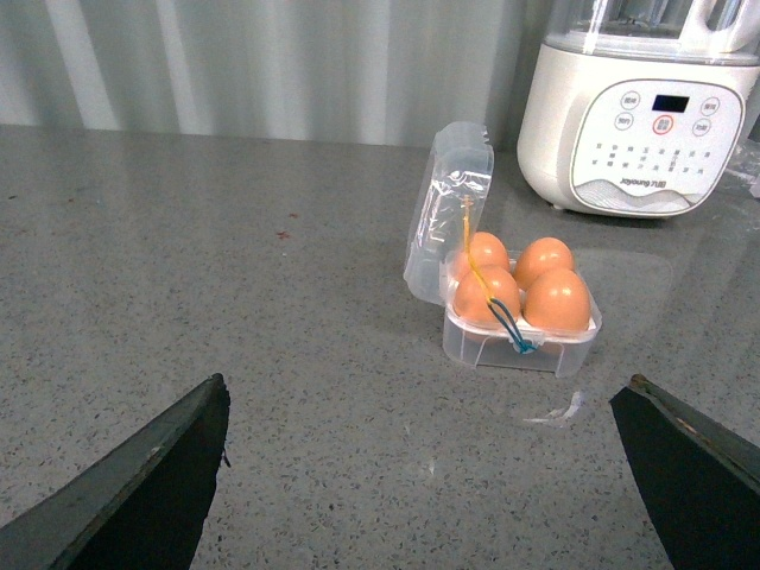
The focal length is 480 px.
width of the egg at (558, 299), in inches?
1.5 in
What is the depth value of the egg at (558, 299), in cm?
29.2 cm
